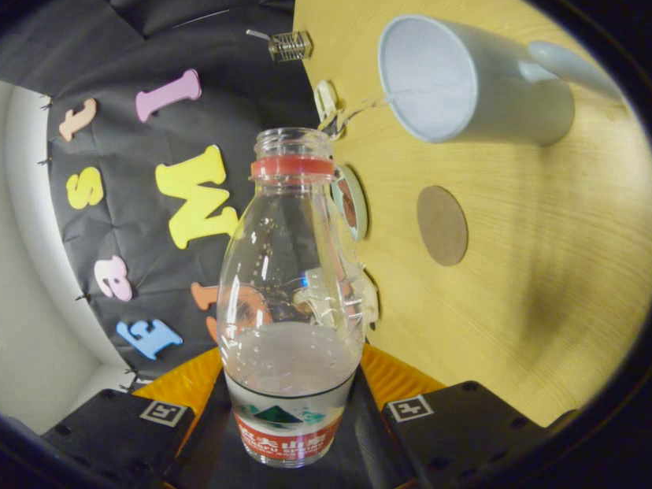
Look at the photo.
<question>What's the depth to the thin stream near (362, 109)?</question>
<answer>36.8 cm, roughly.</answer>
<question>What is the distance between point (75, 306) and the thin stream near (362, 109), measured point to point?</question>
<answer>Best guess: 186.8 cm.</answer>
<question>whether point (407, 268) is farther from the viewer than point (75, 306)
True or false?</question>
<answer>false</answer>
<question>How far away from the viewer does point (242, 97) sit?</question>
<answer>That's 69.0 cm.</answer>
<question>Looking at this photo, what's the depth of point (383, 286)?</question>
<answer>The depth is 56.6 cm.</answer>
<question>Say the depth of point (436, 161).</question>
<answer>The depth is 23.2 cm.</answer>
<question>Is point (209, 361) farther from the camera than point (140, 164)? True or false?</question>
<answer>false</answer>
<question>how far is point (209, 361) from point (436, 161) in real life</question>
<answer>They're about 26.6 cm apart.</answer>
